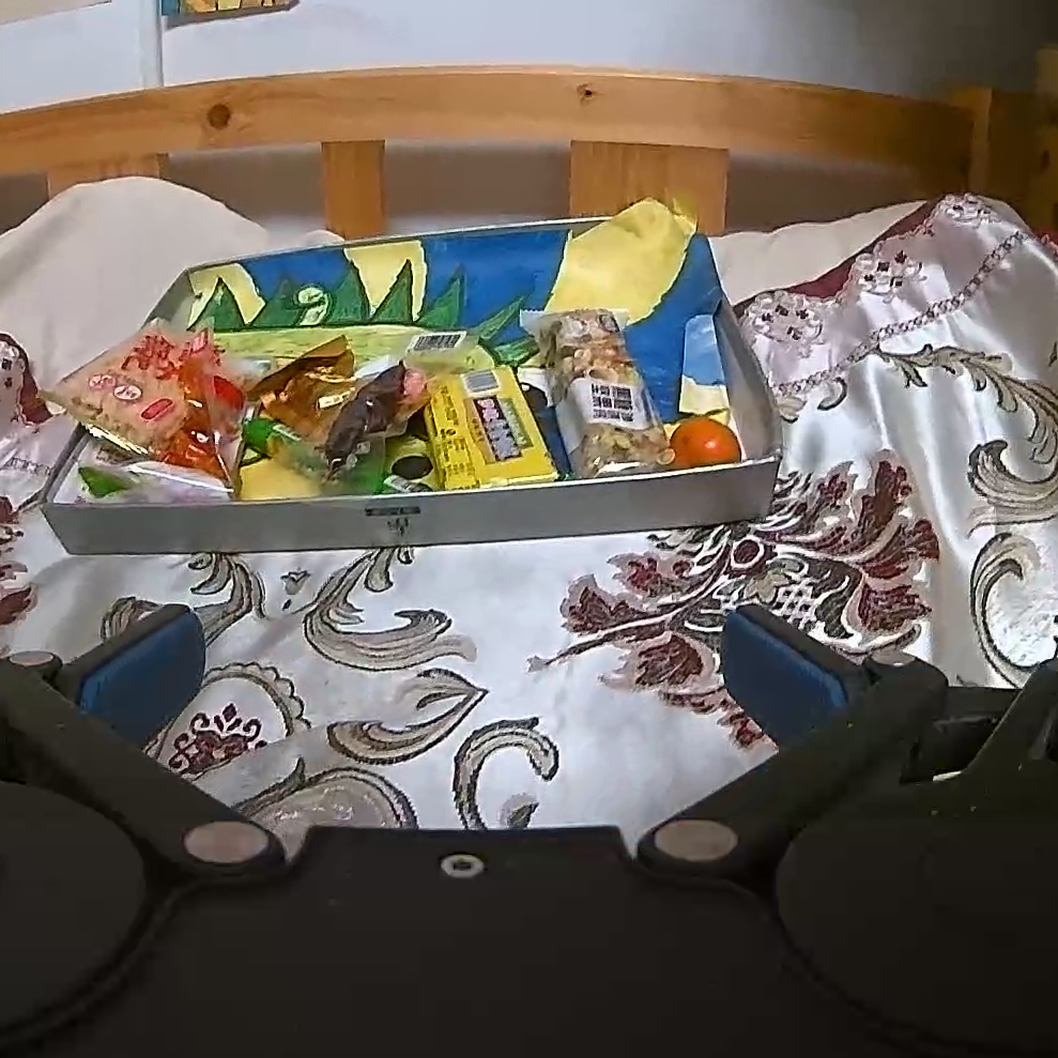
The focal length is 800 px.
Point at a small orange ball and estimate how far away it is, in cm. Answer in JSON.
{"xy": [706, 444], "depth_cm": 33.4}
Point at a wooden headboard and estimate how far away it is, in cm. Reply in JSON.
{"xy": [455, 110], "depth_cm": 55.3}
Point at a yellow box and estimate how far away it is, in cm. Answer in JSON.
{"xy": [492, 431], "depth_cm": 37.1}
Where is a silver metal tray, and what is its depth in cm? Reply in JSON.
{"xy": [412, 522], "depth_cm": 34.1}
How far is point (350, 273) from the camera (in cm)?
53.5
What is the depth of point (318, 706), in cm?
26.7
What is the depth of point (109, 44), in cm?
61.7
